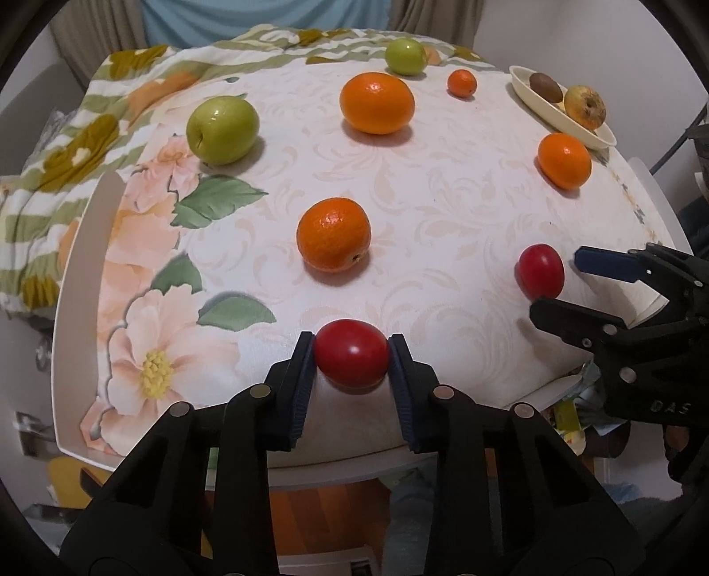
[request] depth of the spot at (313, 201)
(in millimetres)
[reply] The depth is 166 mm.
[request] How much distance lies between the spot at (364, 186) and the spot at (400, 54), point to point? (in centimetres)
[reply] About 21.0 cm.
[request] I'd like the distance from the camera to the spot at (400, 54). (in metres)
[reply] The spot at (400, 54) sits about 0.238 m away.
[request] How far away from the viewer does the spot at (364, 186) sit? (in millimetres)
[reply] 174 mm.
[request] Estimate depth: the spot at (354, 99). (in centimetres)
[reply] Somewhere near 16.9 cm.
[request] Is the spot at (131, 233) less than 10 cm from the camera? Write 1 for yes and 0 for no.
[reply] 0
